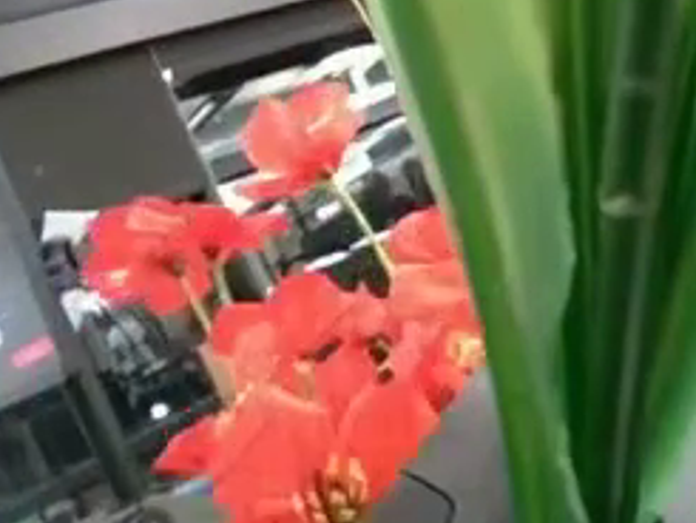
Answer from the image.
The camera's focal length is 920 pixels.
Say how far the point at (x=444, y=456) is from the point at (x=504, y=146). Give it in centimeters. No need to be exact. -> 3 cm
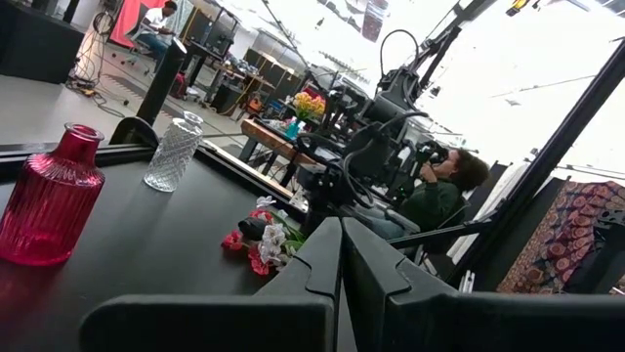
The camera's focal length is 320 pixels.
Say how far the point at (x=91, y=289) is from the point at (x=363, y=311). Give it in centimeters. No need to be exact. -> 32 cm
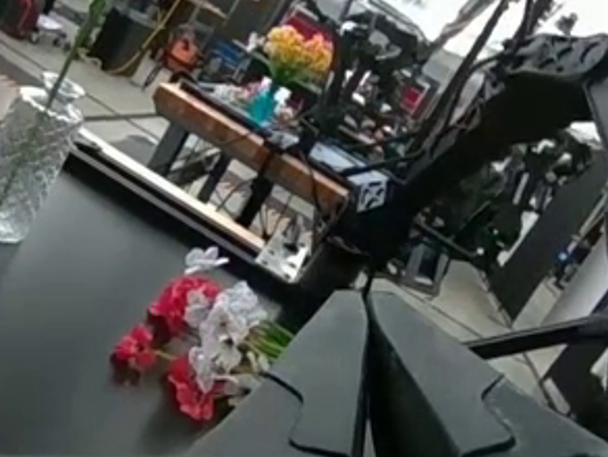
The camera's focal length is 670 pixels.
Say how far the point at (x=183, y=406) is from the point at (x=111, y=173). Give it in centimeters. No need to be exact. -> 43 cm
